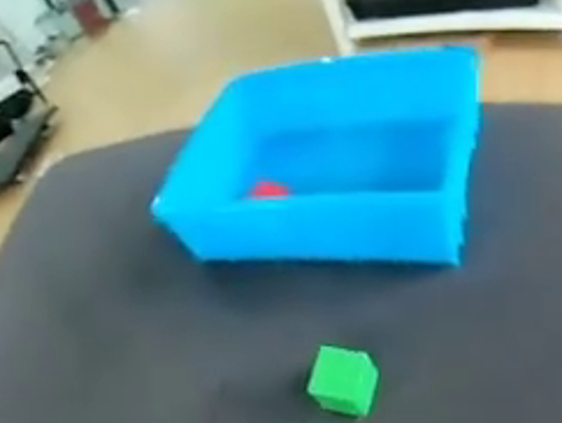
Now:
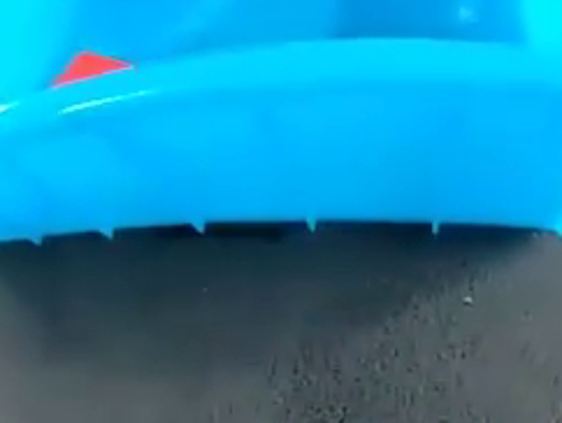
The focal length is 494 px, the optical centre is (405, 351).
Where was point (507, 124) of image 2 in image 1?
[411, 219]
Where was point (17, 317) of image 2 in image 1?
[225, 293]
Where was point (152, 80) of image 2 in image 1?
[305, 204]
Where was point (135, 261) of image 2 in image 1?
[288, 274]
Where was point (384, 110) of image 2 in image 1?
[373, 217]
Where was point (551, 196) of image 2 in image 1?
[444, 247]
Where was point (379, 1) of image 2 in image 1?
[405, 164]
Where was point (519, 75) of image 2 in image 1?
[403, 204]
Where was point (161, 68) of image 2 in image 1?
[308, 200]
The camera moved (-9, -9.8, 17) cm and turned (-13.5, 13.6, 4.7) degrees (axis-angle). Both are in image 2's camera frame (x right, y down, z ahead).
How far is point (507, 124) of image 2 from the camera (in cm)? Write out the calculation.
Match in image 1: (411, 219)
Lens distortion: too large to triangulate
Depth ≈ 8.5 cm
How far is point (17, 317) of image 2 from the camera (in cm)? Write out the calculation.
Match in image 1: (225, 293)
Lens distortion: too large to triangulate
Depth ≈ 13.4 cm
